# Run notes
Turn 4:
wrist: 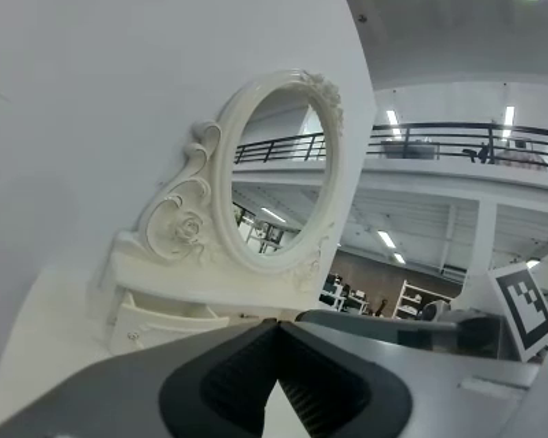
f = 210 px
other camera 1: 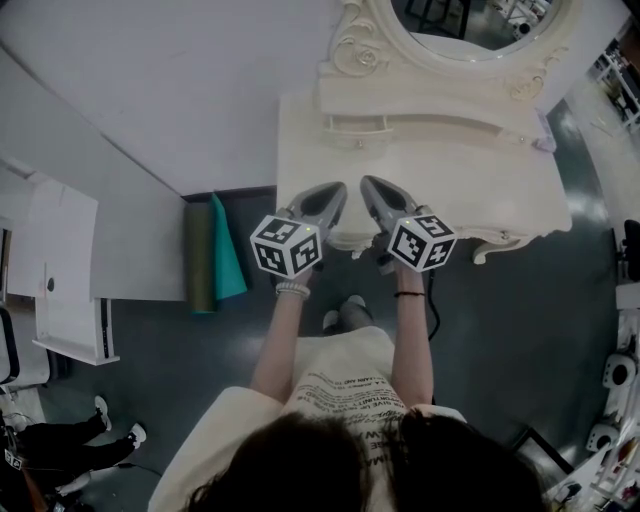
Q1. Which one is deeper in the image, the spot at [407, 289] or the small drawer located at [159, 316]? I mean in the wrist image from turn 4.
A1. spot at [407, 289]

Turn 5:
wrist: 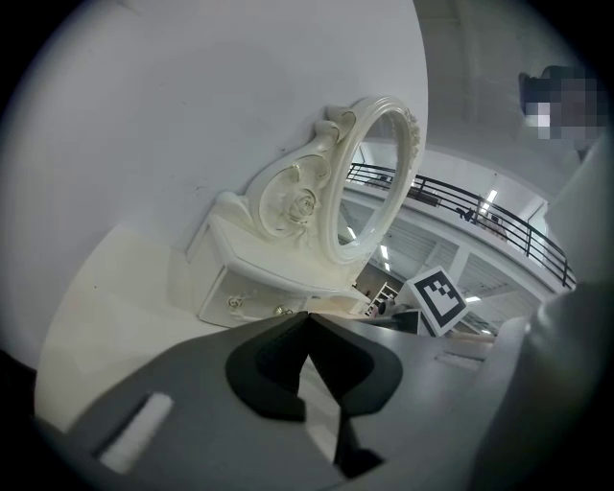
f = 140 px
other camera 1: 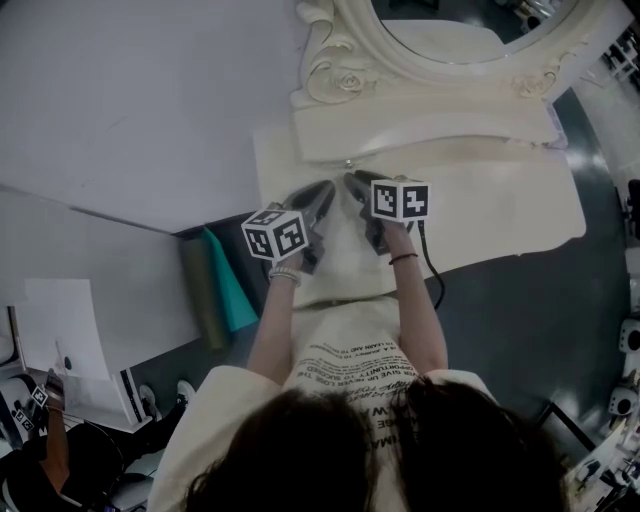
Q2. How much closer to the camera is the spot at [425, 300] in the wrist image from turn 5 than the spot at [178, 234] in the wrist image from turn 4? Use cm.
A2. 29.3

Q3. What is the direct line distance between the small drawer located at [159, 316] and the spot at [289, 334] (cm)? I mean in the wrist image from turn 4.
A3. 22.2

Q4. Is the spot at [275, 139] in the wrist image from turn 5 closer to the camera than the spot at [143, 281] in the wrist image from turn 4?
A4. Yes

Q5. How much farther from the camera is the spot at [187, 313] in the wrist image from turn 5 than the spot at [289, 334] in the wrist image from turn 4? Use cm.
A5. 2.8

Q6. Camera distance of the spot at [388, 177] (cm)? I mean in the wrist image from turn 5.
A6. 330.1

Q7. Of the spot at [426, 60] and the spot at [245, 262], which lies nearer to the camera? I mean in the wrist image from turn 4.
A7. spot at [245, 262]

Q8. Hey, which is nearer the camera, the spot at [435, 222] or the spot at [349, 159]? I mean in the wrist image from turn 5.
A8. spot at [349, 159]

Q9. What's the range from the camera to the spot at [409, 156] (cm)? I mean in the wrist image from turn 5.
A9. 53.8

